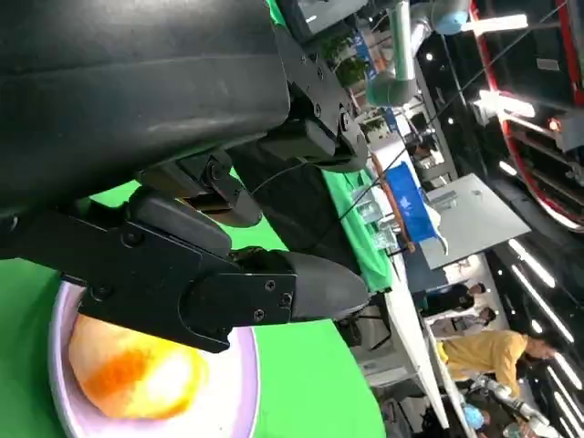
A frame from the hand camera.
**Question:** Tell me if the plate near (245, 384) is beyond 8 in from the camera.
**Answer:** yes

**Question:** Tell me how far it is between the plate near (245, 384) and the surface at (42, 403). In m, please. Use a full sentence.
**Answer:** The direct distance between the plate near (245, 384) and the surface at (42, 403) works out to 0.168 m.

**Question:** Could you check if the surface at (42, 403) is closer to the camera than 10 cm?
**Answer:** no

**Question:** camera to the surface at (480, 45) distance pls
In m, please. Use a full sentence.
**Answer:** The camera sees the surface at (480, 45) at a depth of 5.017 m.

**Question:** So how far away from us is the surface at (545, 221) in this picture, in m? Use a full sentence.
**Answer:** Measured from the camera, the surface at (545, 221) is 5.297 m away.

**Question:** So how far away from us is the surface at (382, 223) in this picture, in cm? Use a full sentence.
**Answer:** From the viewpoint of this photo, the surface at (382, 223) is 106.8 cm away.

